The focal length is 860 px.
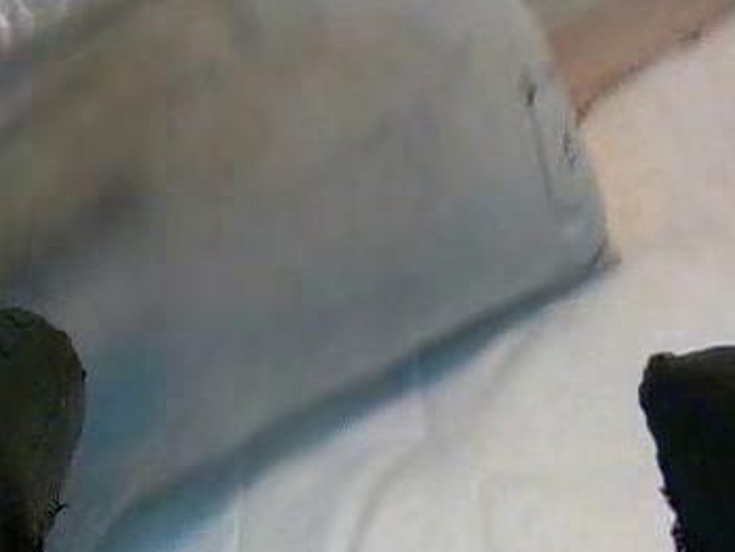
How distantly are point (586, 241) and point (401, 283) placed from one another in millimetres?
141

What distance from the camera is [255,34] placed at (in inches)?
13.89

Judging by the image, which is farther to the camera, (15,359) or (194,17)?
(194,17)

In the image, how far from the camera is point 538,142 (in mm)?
440

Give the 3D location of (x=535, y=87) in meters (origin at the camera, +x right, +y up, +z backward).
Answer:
(0.083, 0.094, -0.438)

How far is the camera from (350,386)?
41.4 cm

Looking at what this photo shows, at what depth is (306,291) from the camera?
372 mm

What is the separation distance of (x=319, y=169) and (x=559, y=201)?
154 mm

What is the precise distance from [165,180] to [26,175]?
0.053 metres

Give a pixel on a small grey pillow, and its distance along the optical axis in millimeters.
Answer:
[262,194], 354 millimeters

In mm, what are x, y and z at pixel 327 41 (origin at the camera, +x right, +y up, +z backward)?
(-18, 100, -368)

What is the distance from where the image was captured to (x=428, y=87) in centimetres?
39.4

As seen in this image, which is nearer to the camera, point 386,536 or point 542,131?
point 386,536

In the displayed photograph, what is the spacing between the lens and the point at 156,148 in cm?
33.4

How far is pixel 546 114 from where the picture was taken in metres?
0.444

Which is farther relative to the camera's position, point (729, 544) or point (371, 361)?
point (371, 361)

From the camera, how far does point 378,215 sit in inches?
15.14

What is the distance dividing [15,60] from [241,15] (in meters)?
0.091
